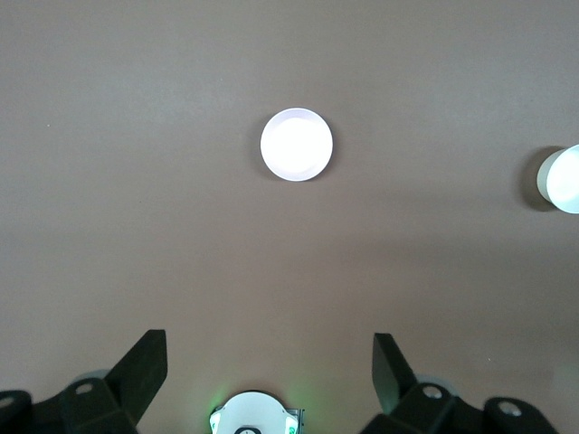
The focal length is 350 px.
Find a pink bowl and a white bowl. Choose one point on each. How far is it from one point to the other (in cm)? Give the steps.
Pink bowl: at (297, 145), depth ≈ 62.3 cm
White bowl: at (564, 177), depth ≈ 59.1 cm
Gap in the image plane ≈ 45.8 cm
Depth gap = 62.3 − 59.1 = 3.2 cm
Total distance = √(gap in the image plane² + depth gap²) = √(45.8² + 3.2²) = 45.9 cm
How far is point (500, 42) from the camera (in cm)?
58.1
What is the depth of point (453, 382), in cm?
72.5
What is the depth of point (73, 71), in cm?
61.1
